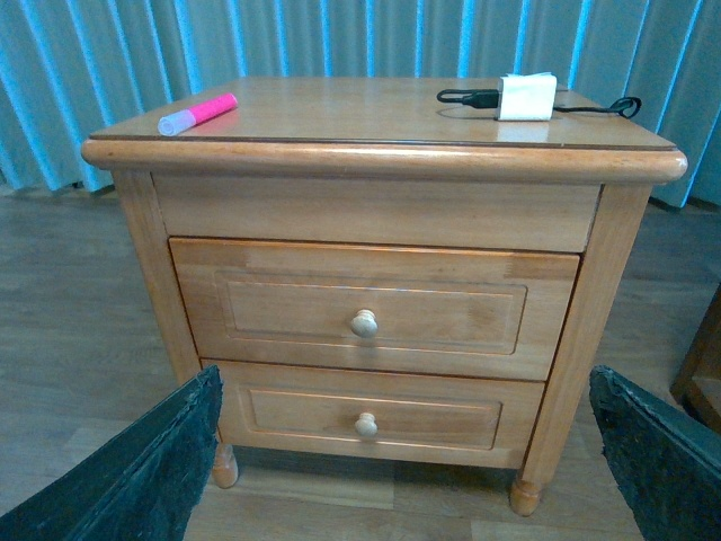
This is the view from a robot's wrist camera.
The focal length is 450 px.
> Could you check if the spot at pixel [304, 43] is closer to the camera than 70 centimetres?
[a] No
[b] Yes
[a]
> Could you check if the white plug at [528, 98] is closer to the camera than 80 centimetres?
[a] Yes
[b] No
[a]
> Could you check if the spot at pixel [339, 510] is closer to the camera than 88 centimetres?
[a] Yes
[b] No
[a]
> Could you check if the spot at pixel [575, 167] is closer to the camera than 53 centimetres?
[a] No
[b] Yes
[b]
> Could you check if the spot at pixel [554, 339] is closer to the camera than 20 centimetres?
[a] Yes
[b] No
[b]
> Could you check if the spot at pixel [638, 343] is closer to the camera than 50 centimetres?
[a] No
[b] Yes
[a]
